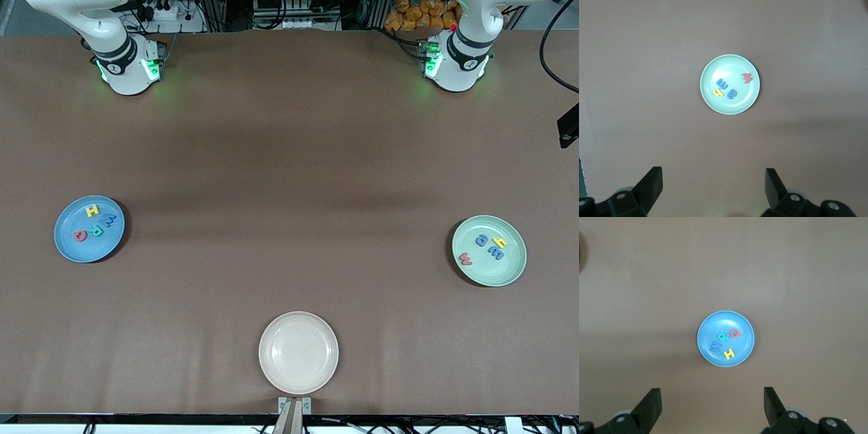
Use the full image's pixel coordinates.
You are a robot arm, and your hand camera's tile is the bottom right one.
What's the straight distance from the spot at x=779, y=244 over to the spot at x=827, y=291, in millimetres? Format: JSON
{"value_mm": 236}
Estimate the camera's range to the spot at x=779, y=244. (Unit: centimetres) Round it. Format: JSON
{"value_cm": 59}
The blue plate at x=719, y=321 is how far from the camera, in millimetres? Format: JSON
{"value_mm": 618}
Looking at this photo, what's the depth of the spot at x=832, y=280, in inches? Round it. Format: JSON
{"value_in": 24}
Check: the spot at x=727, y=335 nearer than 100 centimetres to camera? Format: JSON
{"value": true}
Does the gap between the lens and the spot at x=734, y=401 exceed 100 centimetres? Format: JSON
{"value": false}
